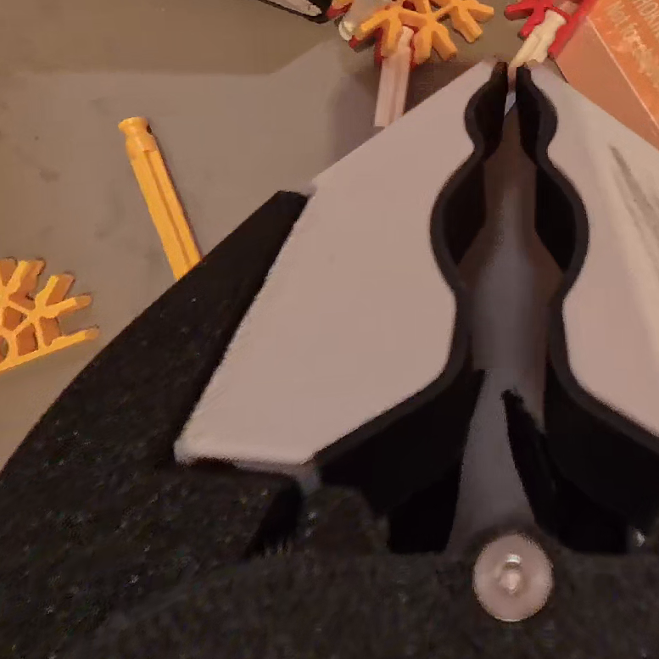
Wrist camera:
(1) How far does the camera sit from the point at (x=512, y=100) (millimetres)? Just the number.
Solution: 142
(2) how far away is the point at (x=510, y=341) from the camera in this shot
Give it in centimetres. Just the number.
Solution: 15.3
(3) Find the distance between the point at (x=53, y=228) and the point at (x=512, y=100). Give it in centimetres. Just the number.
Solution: 11.0
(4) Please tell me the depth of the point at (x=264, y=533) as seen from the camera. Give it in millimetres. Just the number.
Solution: 69
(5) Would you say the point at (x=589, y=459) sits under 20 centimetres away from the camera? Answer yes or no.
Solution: Yes.
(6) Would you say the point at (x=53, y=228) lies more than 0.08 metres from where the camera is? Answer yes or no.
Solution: Yes.
